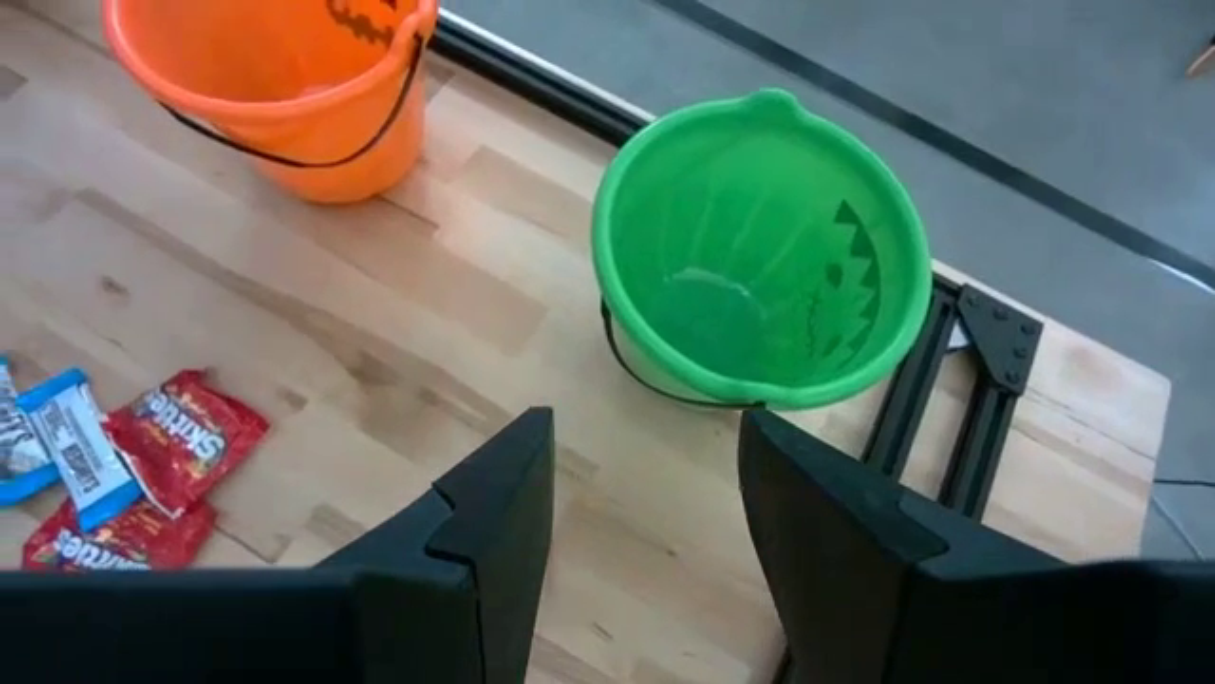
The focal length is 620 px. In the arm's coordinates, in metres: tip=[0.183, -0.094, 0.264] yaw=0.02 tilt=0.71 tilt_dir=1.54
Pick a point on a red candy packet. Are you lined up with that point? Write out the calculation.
Red candy packet: at (186, 434)
Where the gripper would land if lowered vertically: (598, 525)
Offset right in the picture ≈ -0.240 m
Offset up in the picture ≈ 0.046 m
Picture right, in the arm's axes = (cos(yaw), sin(yaw)) = (cos(0.02), sin(0.02)) = (1.000, 0.020)
Picture up, in the arm's axes = (-sin(yaw), cos(yaw)) = (-0.020, 1.000)
Move = offset right · picture right + offset up · picture up = -0.240 · (1.000, 0.020) + 0.046 · (-0.020, 1.000) = (-0.241, 0.041) m
New position = tip + move = (0.183, -0.094) + (-0.241, 0.041) = (-0.058, -0.053) m
Length of the move = √((-0.241)² + 0.041²) = 0.244 m
Lined up (within 0.02 m)? 0.244 ≥ 0.02, so no
